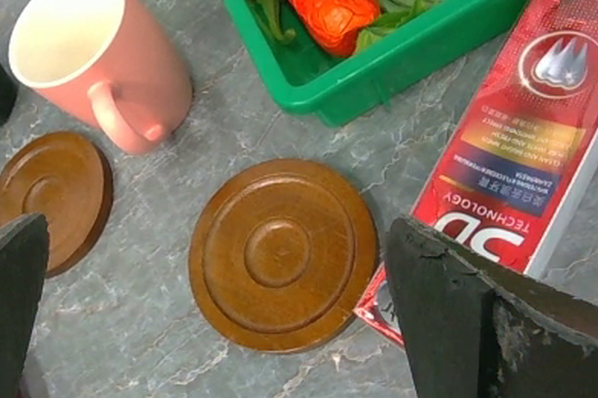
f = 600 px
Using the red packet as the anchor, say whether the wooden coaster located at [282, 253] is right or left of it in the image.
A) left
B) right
A

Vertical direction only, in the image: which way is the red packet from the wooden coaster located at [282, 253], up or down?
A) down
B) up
B

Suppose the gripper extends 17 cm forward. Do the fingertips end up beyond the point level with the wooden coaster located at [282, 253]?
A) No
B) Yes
B

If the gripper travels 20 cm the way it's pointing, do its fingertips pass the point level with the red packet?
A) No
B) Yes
B

